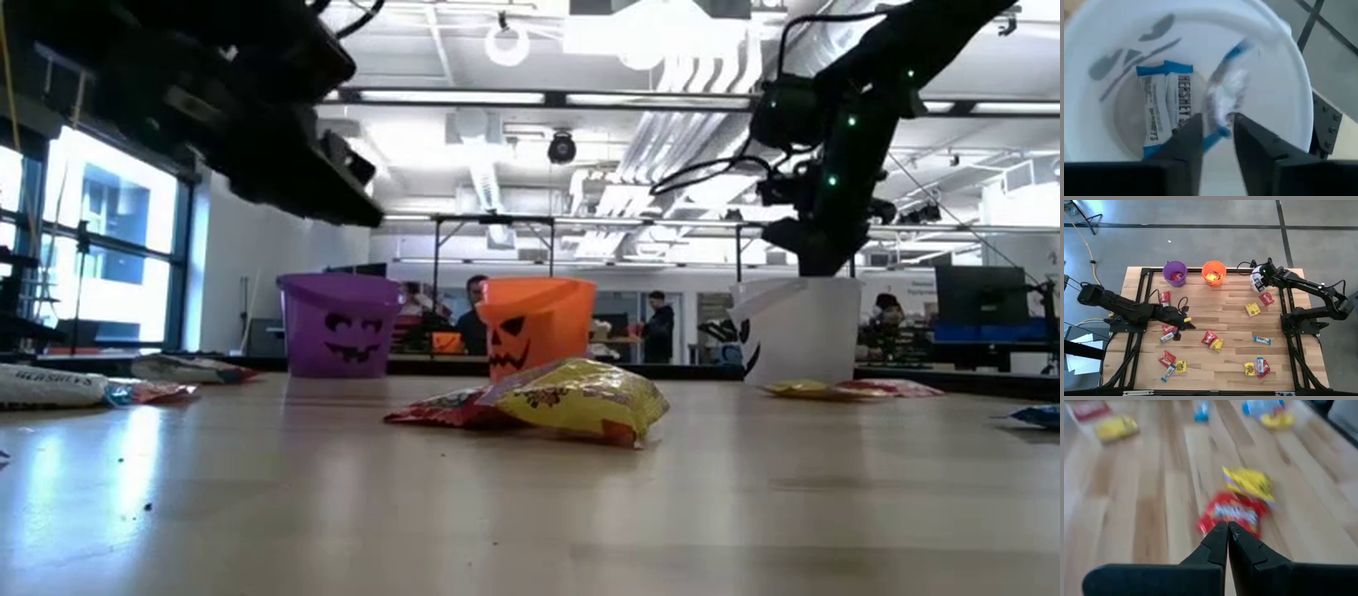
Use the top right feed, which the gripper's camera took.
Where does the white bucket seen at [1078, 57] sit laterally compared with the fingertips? Left by 74 millimeters.
